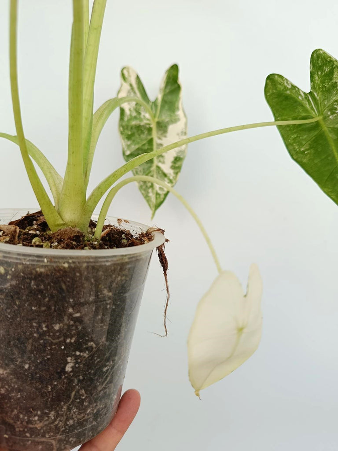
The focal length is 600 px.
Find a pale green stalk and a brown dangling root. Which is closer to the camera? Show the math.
Pale green stalk: pixel (159, 151), depth ≈ 35.1 cm
Brown dangling root: pixel (165, 271), depth ≈ 38.9 cm
Compare the depths: 35.1 < 38.9
Answer: pale green stalk
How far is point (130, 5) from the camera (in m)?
0.497
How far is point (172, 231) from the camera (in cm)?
54.2
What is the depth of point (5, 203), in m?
0.508
